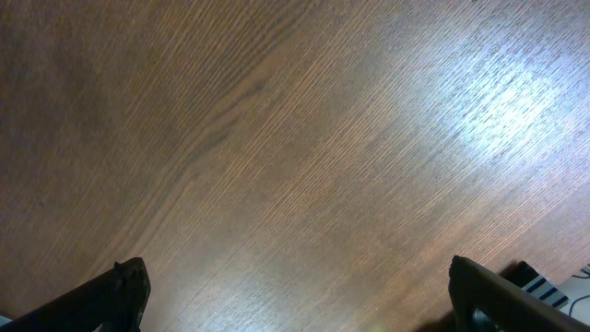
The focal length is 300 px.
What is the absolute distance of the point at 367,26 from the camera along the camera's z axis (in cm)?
21.8

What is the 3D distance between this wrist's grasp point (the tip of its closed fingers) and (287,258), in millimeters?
209

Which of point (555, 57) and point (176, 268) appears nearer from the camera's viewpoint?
point (555, 57)

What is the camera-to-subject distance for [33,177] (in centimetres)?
25.4

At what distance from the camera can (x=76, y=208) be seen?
0.874ft

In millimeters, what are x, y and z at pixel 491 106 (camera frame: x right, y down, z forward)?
(165, -48, 245)

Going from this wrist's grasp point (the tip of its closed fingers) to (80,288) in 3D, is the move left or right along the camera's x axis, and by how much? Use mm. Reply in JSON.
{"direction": "left", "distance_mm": 53}

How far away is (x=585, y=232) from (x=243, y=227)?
0.340 metres

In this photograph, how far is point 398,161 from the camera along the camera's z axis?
261mm

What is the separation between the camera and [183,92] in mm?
232

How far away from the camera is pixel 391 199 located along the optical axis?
27.5 cm

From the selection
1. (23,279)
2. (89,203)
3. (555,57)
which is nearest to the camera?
(555,57)

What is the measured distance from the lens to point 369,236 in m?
0.290

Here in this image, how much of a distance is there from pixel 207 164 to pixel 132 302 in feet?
0.568

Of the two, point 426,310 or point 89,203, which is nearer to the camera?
point 89,203

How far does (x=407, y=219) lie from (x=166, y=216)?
8.87 inches

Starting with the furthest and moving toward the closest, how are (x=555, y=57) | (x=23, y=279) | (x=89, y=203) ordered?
(x=23, y=279)
(x=89, y=203)
(x=555, y=57)

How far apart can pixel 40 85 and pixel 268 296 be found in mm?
275

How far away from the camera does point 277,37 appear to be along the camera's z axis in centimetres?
21.9

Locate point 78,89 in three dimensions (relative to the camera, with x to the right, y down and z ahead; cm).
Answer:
(-16.4, -5.8, 22.8)

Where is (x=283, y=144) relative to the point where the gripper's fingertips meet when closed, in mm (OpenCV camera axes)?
(-7, -52, 156)

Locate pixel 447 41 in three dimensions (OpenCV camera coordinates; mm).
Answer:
(118, -93, 225)

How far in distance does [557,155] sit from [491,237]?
0.094 metres

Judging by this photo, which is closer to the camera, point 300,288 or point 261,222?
point 261,222

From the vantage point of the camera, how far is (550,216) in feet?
0.947

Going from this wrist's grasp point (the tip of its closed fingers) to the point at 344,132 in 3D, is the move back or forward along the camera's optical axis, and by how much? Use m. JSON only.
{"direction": "forward", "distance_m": 0.154}

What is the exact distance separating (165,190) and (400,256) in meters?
0.235
